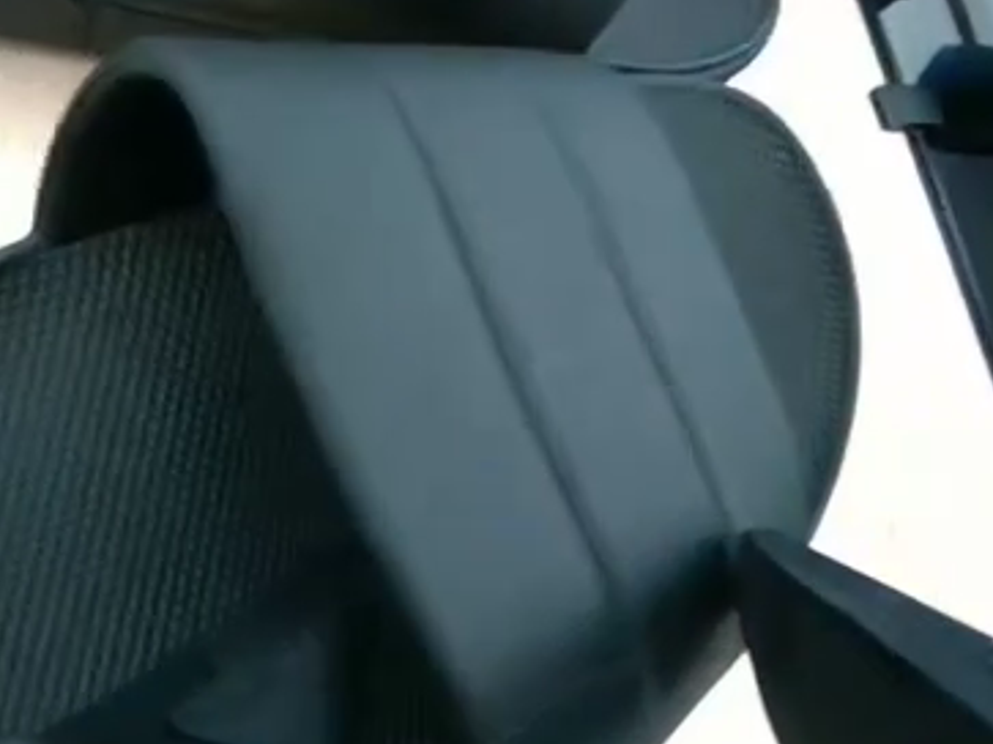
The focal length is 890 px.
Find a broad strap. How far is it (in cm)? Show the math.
Pixel: (449, 187)
Endpoints: (256, 43), (705, 668)
Size in the image = √((705 − 256)² + (668 − 43)²) = 770 px
True size ≈ 8.7 cm
Depth = focal length × true size / size in the image = 890 × 8.7 / 770 = 10.1 cm
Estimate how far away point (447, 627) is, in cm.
8.5
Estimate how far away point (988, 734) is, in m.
0.061
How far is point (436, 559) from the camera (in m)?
0.086
